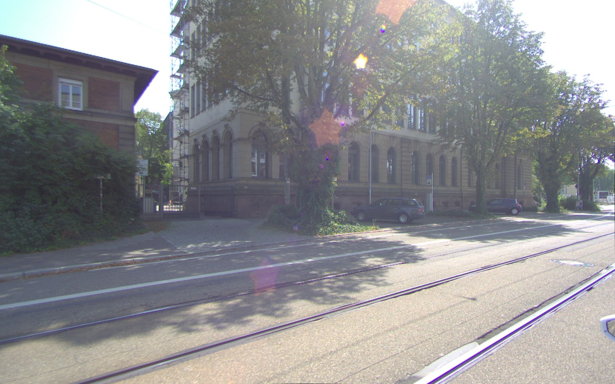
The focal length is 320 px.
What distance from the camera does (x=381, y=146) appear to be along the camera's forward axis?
84.7ft

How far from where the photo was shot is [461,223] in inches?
632

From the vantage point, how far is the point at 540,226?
14248 mm

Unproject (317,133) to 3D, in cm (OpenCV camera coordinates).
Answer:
(34, -250, 1343)

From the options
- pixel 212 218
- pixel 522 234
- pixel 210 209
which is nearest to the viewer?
pixel 522 234

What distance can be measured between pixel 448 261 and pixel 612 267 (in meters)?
3.15

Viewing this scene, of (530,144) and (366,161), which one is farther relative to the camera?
(530,144)

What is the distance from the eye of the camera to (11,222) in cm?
832

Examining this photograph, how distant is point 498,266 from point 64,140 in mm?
12947

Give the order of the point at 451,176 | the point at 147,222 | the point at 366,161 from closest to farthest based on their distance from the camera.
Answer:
the point at 147,222, the point at 366,161, the point at 451,176

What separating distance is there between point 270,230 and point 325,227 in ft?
7.55

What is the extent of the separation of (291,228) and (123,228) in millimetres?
6354

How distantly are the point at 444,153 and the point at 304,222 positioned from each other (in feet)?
76.7

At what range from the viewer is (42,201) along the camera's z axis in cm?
974

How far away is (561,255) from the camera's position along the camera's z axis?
7.70 m

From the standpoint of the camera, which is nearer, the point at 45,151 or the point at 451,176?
the point at 45,151

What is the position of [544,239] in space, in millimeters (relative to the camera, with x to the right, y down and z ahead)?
(7702, 1425, 10378)

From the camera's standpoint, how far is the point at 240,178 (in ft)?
62.6

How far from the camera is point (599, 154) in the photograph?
136 feet

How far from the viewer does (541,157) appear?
33.1 m

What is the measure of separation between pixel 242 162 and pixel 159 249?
414 inches

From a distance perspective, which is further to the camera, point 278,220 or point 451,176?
point 451,176

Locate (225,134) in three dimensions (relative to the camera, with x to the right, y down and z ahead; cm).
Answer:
(-562, -385, 2107)
